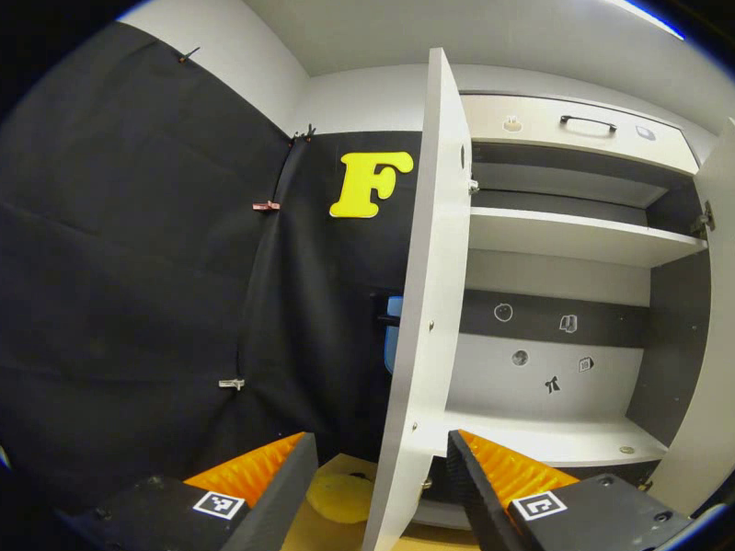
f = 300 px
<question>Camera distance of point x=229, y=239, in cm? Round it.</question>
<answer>92 centimeters</answer>
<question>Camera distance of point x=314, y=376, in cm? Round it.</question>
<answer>99 centimeters</answer>
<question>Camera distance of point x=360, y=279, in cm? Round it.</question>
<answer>101 centimeters</answer>
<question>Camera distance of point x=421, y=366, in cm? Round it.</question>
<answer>21 centimeters</answer>
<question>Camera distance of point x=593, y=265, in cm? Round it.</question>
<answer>56 centimeters</answer>
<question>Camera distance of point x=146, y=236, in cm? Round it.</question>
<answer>62 centimeters</answer>
